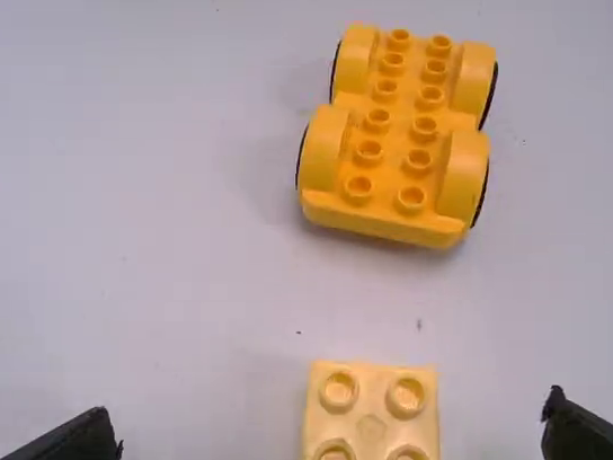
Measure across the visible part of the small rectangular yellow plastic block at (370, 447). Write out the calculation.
True size ~ 3.0 cm
Opposite edges: (303, 447), (438, 447)
Size in the image = 438 - 303 = 135 px
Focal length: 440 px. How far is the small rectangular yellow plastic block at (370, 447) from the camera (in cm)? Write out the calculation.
Distance from the camera = focal length * true size / size in the image = 440 * 3.0 / 135 = 9.8 cm
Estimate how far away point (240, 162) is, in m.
0.17
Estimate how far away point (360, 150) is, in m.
0.14
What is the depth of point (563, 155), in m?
0.18
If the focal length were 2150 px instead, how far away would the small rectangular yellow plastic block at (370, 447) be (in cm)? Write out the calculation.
Distance from the camera = focal length * true size / size in the image = 2150 * 3.0 / 135 = 47.8 cm
